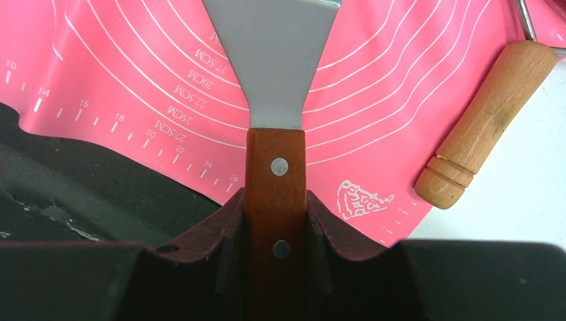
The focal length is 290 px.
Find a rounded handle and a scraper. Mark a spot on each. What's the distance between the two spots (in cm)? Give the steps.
Rounded handle: at (527, 59), depth ≈ 17.5 cm
Scraper: at (271, 31), depth ≈ 11.6 cm
Offset across the image ≈ 15.5 cm
Depth offset = 17.5 - 11.6 = 5.9 cm
Straight-line distance = sqrt(offset across the image^2 + depth offset^2) = sqrt(15.5^2 + 5.9^2) = 16.6 cm
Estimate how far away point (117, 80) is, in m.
0.16
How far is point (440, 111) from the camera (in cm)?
20.2
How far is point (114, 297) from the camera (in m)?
0.03
